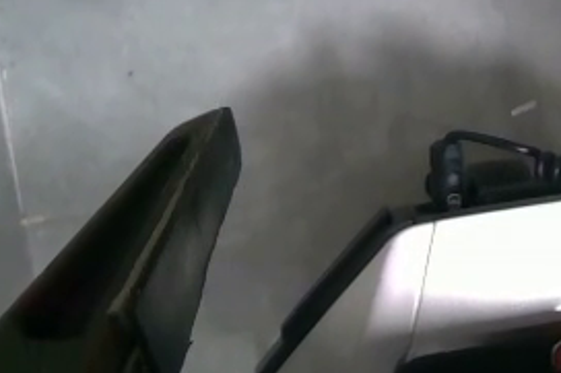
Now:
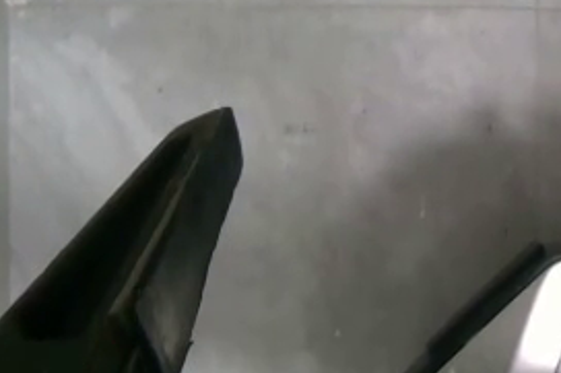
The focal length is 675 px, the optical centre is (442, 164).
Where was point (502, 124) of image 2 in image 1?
hidden
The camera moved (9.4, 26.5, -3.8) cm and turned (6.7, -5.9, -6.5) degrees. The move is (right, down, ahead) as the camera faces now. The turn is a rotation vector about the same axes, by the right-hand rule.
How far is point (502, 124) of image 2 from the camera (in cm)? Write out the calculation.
Same point in image 1: hidden, so can't triangulate
Estimated depth ≈ 71.5 cm
